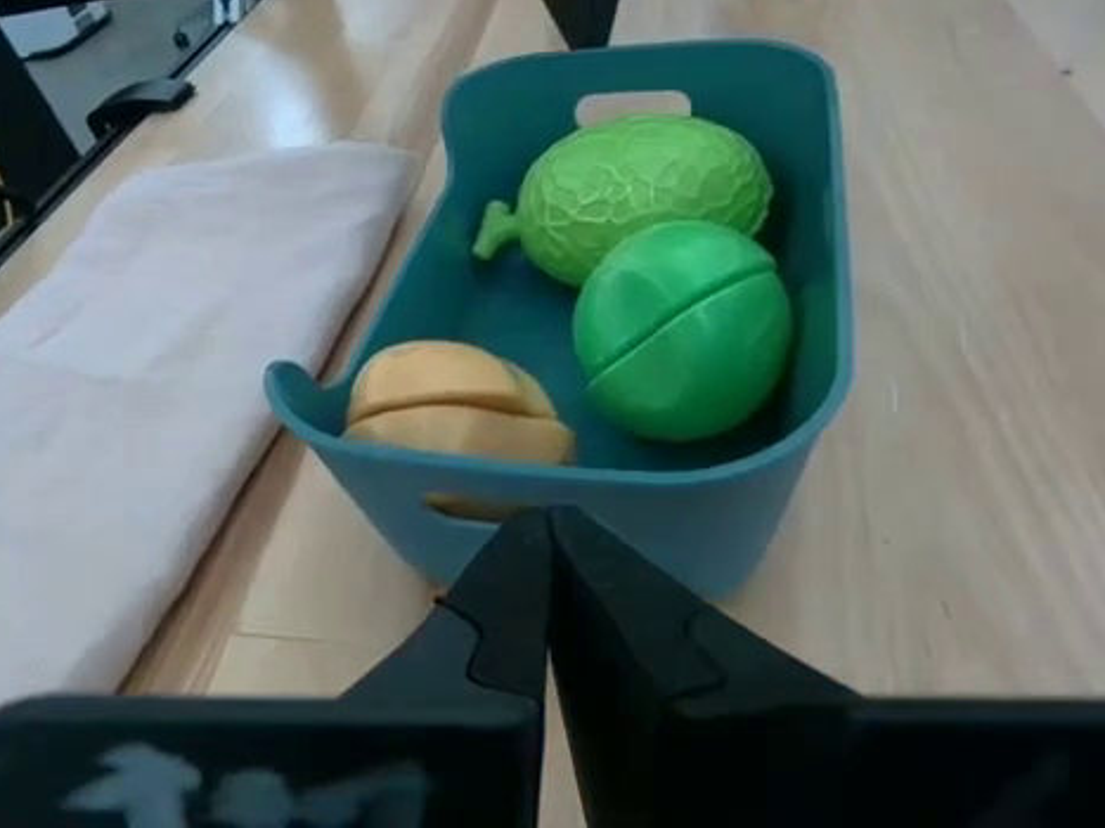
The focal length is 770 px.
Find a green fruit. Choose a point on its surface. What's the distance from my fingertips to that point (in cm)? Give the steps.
Where the fingertips would meet: at (542, 536), depth ≈ 10.9 cm
Green fruit: at (644, 169), depth ≈ 19.7 cm
Forward = object depth - fingertip depth = 19.7 - 10.9 = 8.8 cm
Right of the fingertips ≈ 3.5 cm
Down from the fingertips ≈ -7.9 cm
Straight-line distance = √(forward² + right² + down²) = √(8.8² + 3.5² + (-7.9)²) = 12.3 cm
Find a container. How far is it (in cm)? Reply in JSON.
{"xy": [692, 497], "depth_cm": 11.7}
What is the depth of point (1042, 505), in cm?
16.1
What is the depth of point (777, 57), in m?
0.194
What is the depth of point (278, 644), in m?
0.174
